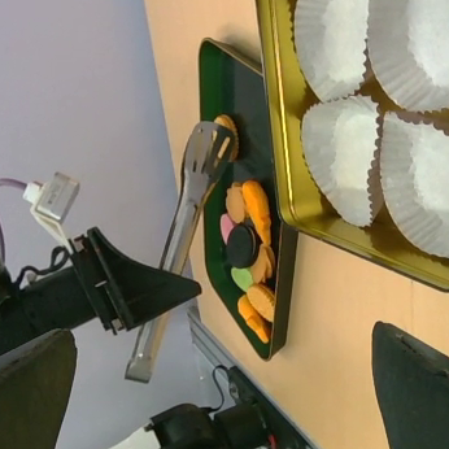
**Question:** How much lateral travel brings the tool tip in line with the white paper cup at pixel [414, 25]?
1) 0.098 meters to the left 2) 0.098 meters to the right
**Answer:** 2

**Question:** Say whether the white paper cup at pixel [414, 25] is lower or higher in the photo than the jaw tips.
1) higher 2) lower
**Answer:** 1

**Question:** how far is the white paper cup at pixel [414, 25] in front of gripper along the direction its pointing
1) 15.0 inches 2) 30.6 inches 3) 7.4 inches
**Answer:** 3

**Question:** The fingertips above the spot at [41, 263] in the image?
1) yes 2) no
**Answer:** 2

